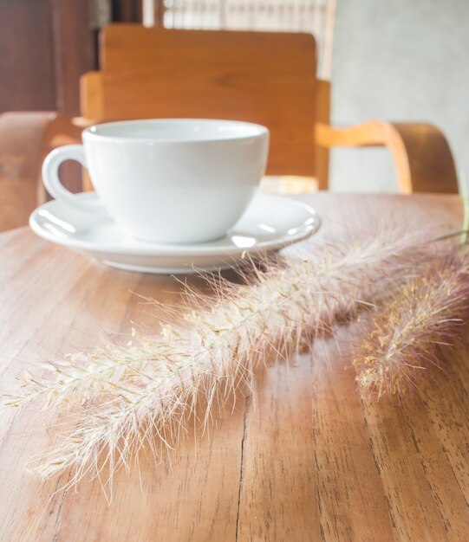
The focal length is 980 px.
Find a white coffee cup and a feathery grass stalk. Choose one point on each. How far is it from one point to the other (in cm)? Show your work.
White coffee cup: at (167, 174), depth ≈ 49.6 cm
Feathery grass stalk: at (211, 352), depth ≈ 39.5 cm
Offset in the image plane ≈ 8.6 cm
Depth offset = 49.6 − 39.5 = 10.1 cm
Straight-line distance = √(offset in the image plane² + depth offset²) = √(8.6² + 10.1²) = 13.3 cm
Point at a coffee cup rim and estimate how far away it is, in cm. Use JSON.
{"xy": [146, 121], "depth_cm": 57.2}
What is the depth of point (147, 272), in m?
0.513
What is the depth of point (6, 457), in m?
0.362
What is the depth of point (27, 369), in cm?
41.2
